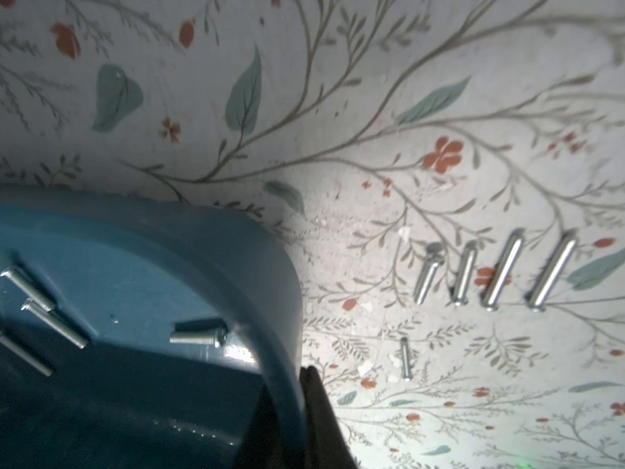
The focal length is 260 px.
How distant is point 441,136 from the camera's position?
11.8 centimetres

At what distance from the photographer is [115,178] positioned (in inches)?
5.15

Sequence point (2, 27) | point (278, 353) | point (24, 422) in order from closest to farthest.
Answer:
point (278, 353)
point (2, 27)
point (24, 422)

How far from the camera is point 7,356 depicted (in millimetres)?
165

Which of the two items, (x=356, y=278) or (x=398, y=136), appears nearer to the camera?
(x=398, y=136)

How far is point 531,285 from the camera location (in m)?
0.16

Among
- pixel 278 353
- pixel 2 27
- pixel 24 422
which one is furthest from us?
pixel 24 422

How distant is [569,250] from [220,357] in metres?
0.19

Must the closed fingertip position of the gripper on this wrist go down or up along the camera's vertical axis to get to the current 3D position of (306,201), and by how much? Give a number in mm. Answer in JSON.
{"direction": "up", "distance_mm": 65}

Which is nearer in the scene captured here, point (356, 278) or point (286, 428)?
point (286, 428)

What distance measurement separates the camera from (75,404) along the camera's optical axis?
17.7 centimetres

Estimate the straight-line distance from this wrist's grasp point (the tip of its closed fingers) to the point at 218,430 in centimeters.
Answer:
12.2

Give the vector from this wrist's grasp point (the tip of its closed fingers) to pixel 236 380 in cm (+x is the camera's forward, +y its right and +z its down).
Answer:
(6.4, -4.2, 3.4)

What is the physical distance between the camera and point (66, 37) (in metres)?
0.10

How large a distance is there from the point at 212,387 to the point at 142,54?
171 mm

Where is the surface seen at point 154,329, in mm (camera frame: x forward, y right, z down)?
(150, -93, 52)

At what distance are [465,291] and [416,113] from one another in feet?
0.32

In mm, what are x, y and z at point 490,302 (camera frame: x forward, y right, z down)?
(157, 100, 36)

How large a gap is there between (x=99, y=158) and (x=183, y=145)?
0.05 meters

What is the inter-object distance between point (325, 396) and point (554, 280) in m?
0.14

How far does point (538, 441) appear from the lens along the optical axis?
0.24m

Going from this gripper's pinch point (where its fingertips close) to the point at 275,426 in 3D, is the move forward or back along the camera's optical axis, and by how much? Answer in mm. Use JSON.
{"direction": "back", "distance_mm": 27}

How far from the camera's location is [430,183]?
0.13m

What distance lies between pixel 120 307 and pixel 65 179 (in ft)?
0.23

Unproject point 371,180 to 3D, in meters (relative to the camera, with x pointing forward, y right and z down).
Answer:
(0.129, 0.028, -0.024)

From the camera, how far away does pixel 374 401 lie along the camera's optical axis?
0.729 ft
